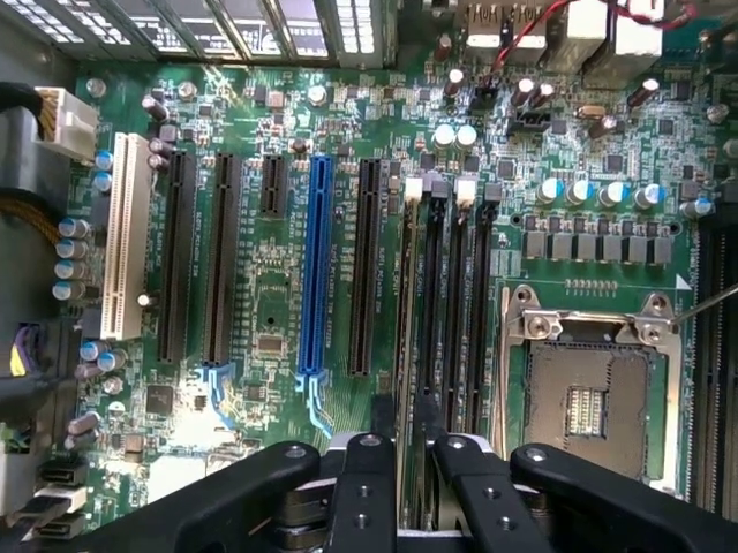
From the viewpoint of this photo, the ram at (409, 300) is 19 cm away.
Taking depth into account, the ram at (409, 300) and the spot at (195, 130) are 12 cm apart.
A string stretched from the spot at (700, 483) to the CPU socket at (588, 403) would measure 6 cm.
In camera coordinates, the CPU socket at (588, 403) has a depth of 19 cm.
